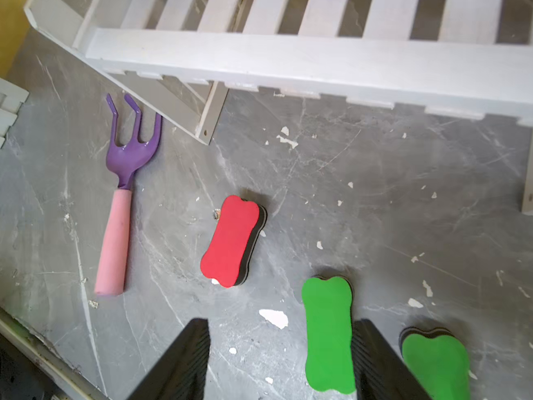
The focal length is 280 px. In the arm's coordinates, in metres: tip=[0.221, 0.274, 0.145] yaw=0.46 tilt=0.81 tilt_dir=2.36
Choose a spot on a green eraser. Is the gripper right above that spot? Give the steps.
Green eraser: at (325, 293)
Spot straight below the gripper: (328, 298)
Error right in the image: about -0.003 m
Error up in the image: about 0.004 m
Image right, in the arm's axes = (cos(yaw), sin(yaw)) = (cos(0.46), sin(0.46)) = (0.896, 0.444)
Image up, in the arm's axes = (-sin(yaw), cos(yaw)) = (-0.444, 0.896)
Move = error right * image right + error up * image up = -0.003 * (0.896, 0.444) + 0.004 * (-0.444, 0.896) = (-0.004, 0.002) m
Goal = tip + move = (0.221, 0.274) + (-0.004, 0.002) = (0.217, 0.276) m
Distance to move = sqrt((-0.004)^2 + 0.002^2) = 0.004 m
Lined up (within 0.02 m)? 0.004 < 0.02, so yes
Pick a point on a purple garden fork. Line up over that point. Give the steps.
Purple garden fork: at (126, 158)
Spot straight below the gripper: (328, 298)
Error right in the image: about -0.231 m
Error up in the image: about 0.131 m
Image right, in the arm's axes = (cos(yaw), sin(yaw)) = (cos(0.46), sin(0.46)) = (0.896, 0.444)
Image up, in the arm's axes = (-sin(yaw), cos(yaw)) = (-0.444, 0.896)
Move = error right * image right + error up * image up = -0.231 * (0.896, 0.444) + 0.131 * (-0.444, 0.896) = (-0.265, 0.015) m
Goal = tip + move = (0.221, 0.274) + (-0.265, 0.015) = (-0.044, 0.289) m
Distance to move = sqrt((-0.265)^2 + 0.015^2) = 0.265 m
Already lined up (within 0.02 m)? 0.265 >= 0.02, so no
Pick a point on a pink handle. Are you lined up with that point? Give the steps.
Pink handle: at (110, 281)
Spot straight below the gripper: (328, 298)
Error right in the image: about -0.214 m
Error up in the image: about 0.005 m
Image right, in the arm's axes = (cos(yaw), sin(yaw)) = (cos(0.46), sin(0.46)) = (0.896, 0.444)
Image up, in the arm's axes = (-sin(yaw), cos(yaw)) = (-0.444, 0.896)
Move = error right * image right + error up * image up = -0.214 * (0.896, 0.444) + 0.005 * (-0.444, 0.896) = (-0.194, -0.091) m
Goal = tip + move = (0.221, 0.274) + (-0.194, -0.091) = (0.027, 0.183) m
Distance to move = sqrt((-0.194)^2 + (-0.091)^2) = 0.214 m
Lined up (within 0.02 m)? 0.214 >= 0.02, so no
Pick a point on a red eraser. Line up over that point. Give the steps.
Red eraser: at (243, 216)
Spot straight below the gripper: (328, 298)
Error right in the image: about -0.072 m
Error up in the image: about 0.060 m
Image right, in the arm's axes = (cos(yaw), sin(yaw)) = (cos(0.46), sin(0.46)) = (0.896, 0.444)
Image up, in the arm's axes = (-sin(yaw), cos(yaw)) = (-0.444, 0.896)
Move = error right * image right + error up * image up = -0.072 * (0.896, 0.444) + 0.060 * (-0.444, 0.896) = (-0.091, 0.022) m
Goal = tip + move = (0.221, 0.274) + (-0.091, 0.022) = (0.130, 0.296) m
Distance to move = sqrt((-0.091)^2 + 0.022^2) = 0.094 m
Already lined up (within 0.02 m)? 0.094 >= 0.02, so no
